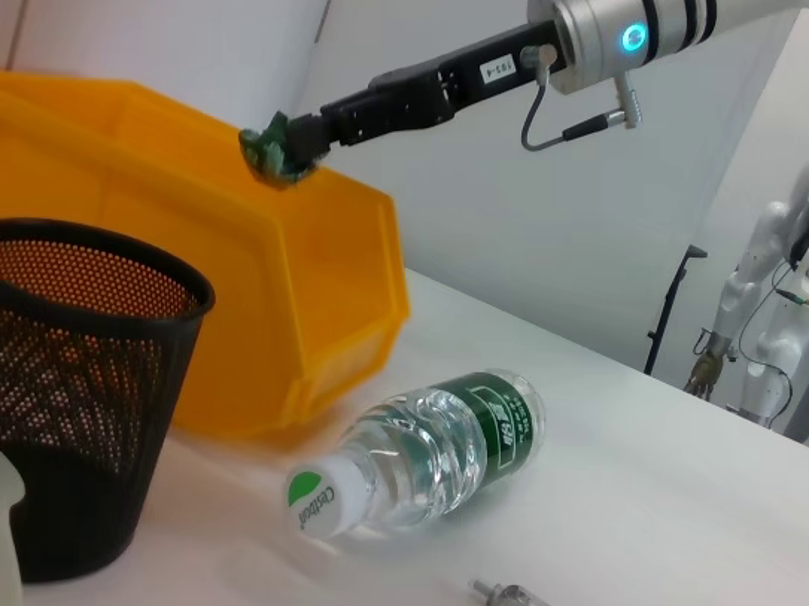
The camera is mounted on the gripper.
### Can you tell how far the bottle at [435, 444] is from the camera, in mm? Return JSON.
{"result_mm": 407}

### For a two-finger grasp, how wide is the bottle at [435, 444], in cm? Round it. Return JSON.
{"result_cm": 6}

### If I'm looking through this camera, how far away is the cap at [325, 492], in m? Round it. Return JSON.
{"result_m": 0.36}

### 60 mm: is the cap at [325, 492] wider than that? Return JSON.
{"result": false}

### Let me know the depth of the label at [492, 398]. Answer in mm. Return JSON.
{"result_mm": 457}

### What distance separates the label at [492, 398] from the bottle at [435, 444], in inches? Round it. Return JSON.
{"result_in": 2}

